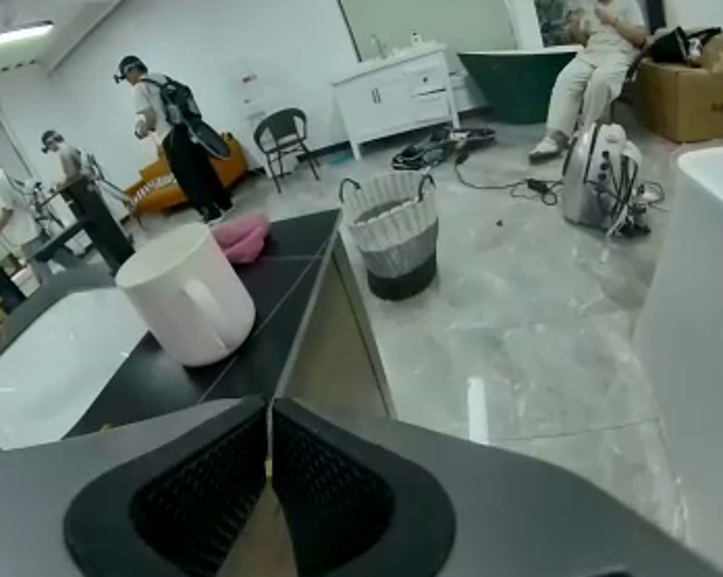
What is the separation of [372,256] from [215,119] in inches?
120.28

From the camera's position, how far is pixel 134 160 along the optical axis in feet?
10.896

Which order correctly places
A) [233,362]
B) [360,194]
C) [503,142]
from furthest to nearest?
1. [503,142]
2. [360,194]
3. [233,362]

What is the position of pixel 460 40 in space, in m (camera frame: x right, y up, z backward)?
(1.084, 2.278, -2.528)

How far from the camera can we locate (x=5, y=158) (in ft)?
6.986

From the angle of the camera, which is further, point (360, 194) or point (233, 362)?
point (360, 194)

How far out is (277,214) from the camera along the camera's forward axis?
92.62 inches

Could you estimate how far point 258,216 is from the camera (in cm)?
37.8

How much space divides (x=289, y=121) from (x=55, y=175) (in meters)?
3.434

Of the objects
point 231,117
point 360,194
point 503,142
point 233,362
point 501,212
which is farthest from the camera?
point 231,117

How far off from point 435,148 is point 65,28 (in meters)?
4.612

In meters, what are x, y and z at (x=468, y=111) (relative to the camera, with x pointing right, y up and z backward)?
(1.133, 1.686, -2.871)

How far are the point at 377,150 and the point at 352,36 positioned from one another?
1175mm

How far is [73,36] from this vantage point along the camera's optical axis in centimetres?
203.9

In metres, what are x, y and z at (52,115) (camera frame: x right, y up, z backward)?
(-4.143, 2.372, -2.559)

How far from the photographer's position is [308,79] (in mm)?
2759

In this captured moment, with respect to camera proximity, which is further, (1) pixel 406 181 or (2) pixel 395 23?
(2) pixel 395 23

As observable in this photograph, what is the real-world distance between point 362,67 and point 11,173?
452.4 centimetres

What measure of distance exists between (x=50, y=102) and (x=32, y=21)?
58.13 inches

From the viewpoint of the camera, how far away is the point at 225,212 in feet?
8.632

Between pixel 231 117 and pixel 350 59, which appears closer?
pixel 350 59

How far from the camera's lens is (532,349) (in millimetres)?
1023

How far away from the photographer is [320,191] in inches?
97.09
